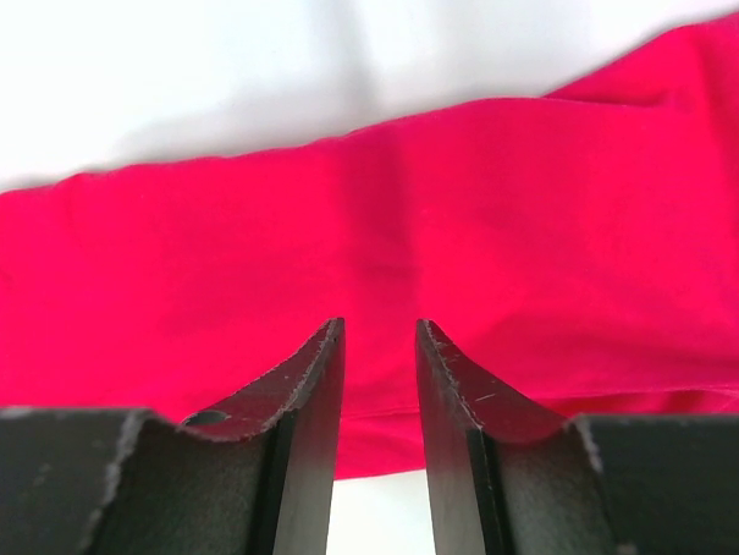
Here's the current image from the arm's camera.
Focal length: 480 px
Prompt: Check whether pixel (729, 422) lies at a greater depth than pixel (362, 219). Answer yes or no.
Response: no

Prompt: Check whether pixel (16, 3) lies at a greater depth than pixel (304, 374). Answer yes or no.
Response: yes

Prompt: Check whether pixel (58, 356) lies at a greater depth than pixel (281, 75). Answer yes or no.
Response: yes

Prompt: What's the range from the camera to pixel (334, 297), in inches?
Response: Depth: 9.3 inches.

